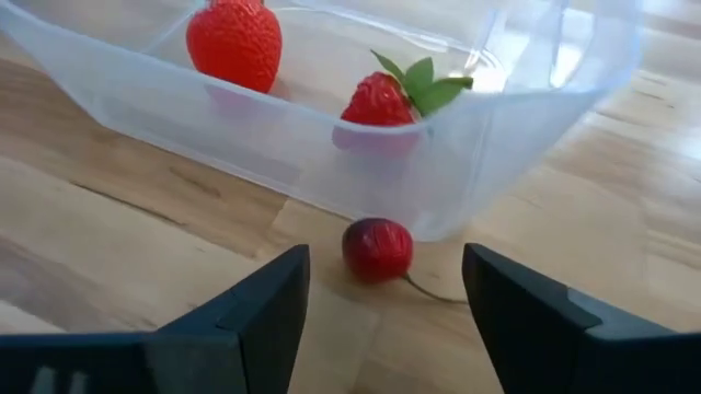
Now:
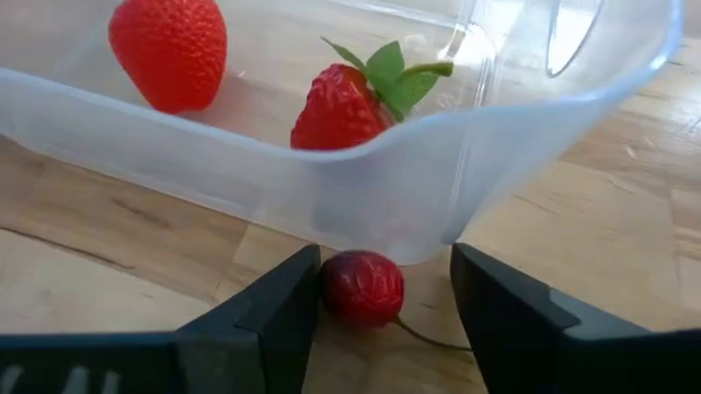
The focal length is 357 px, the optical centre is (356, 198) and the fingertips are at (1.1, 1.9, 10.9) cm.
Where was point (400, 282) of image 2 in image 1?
[410, 245]
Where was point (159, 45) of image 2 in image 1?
[230, 46]
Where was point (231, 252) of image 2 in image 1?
[271, 219]
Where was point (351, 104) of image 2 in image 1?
[390, 104]
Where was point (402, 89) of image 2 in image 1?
[431, 95]
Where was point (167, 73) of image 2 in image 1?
[232, 70]
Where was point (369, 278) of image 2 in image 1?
[386, 237]
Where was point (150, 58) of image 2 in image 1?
[221, 55]
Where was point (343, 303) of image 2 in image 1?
[360, 258]
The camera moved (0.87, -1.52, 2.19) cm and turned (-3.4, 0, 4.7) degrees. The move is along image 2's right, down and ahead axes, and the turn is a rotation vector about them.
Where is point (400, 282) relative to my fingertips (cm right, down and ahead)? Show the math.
Match in image 1: (410, 245)
Lens distortion: small
With the camera's turn undone = (410, 245) rotated by (3.4, 0, -4.7) degrees = (412, 219)
Parallax in y = 219 - 282 = -63 px
Pixels from centre = 219 - 198 = 21 px
Depth = (focal length * move down - pixels from centre * move ahead) / parallax = (357 * (-1.52) - 21 * 2.19) / (-63) = (-542.64 - 45.99) / (-63) = -588.63 / (-63) = 9.3 cm
Right of the camera = (x - centre x) * depth / focal length = (400 - 356) * 9.3 / 357 = 1.1 cm
Down from the camera = (y - centre y) * depth / focal length = (282 - 198) * 9.3 / 357 = 2.2 cm
Offset = (right, down, depth) - fingertips = (1.1, 2.2, 9.3) - (1.1, 1.9, 10.9) = (0.0, 0.3, -1.6) cm
Between the fingers? yes
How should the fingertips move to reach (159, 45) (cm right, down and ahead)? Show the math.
Match in image 1: (230, 46)
Lens distortion: small
With the camera's turn undone = (230, 46) rotated by (3.4, 0, -4.7) degrees = (213, 32)
Parallax in x = 213 - 159 = 54 px
Pixels from centre = 213 - 356 = -143 px
Depth = (focal length * move right - pixels from centre * move ahead) / parallax = (357 * 0.87 - (-143) * 2.19) / 54 = (310.59 - (-313.17)) / 54 = 623.76 / 54 = 11.6 cm
Right of the camera: about -6.5 cm
Down from the camera: about -5.1 cm
Offset = (right, down, depth) - fingertips = (-6.5, -5.1, 11.6) - (1.1, 1.9, 10.9) = (-7.6, -7.0, 0.7) cm
Between the fingers? no
